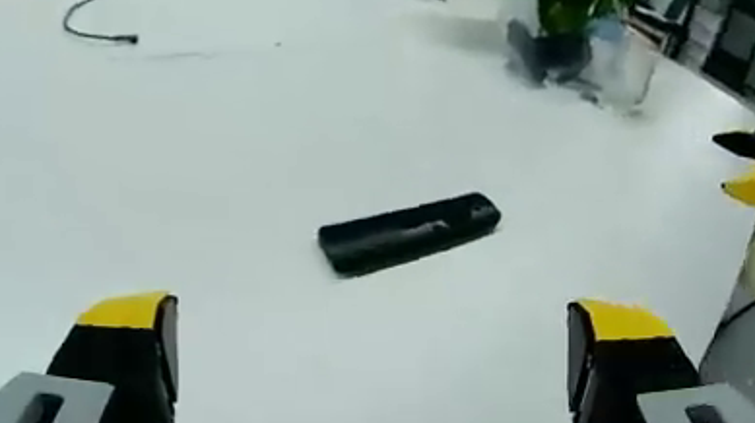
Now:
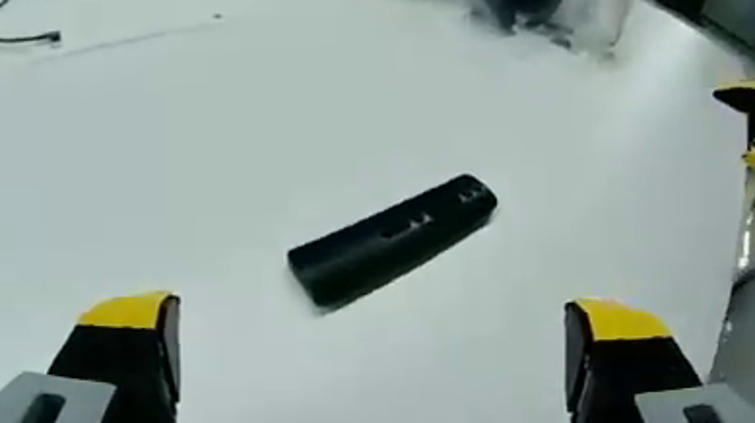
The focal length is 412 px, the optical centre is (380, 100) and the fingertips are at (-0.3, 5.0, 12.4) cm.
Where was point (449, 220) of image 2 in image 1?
[459, 226]
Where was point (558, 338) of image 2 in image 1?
[559, 338]
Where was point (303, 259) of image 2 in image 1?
[330, 236]
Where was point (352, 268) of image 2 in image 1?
[370, 248]
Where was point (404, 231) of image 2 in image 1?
[419, 228]
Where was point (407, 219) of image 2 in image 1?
[423, 219]
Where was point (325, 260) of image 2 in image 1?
[348, 241]
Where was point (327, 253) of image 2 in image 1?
[350, 235]
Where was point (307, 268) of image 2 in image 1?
[332, 244]
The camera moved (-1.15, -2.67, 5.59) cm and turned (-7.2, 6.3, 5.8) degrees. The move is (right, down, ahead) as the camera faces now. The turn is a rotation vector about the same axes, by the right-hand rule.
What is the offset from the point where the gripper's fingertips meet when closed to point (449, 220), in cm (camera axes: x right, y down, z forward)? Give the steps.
Match in image 1: (459, 226)
Lens distortion: small
With the camera's turn undone = (459, 226) rotated by (7.2, -6.3, -5.8) degrees = (420, 164)
Parallax in y = 164 - 220 = -56 px
Pixels from centre = 164 - 100 = 64 px
Depth = (focal length * move down - pixels from centre * move ahead) / parallax = (412 * (-2.67) - 64 * 5.59) / (-56) = (-1100.04 - 357.76) / (-56) = -1457.8 / (-56) = 26.0 cm
Right of the camera: about 4.5 cm
Down from the camera: about 7.9 cm
From the fingertips = (right, down, depth) - fingertips = (4.5, 7.9, 26.0) - (-0.3, 5.0, 12.4) = (4.8, 2.9, 13.6) cm
Would the fingertips close on that exact spot? no
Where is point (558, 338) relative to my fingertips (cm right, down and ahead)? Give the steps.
Match in image 1: (559, 338)
Lens distortion: too large to triangulate
Depth by eye: about 20.1 cm
Right of the camera: about 10.7 cm
Down from the camera: about 14.3 cm
From the fingertips = (right, down, depth) - fingertips = (10.7, 14.3, 20.1) - (-0.3, 5.0, 12.4) = (11.0, 9.3, 7.7) cm
Would the fingertips close on that exact spot? no
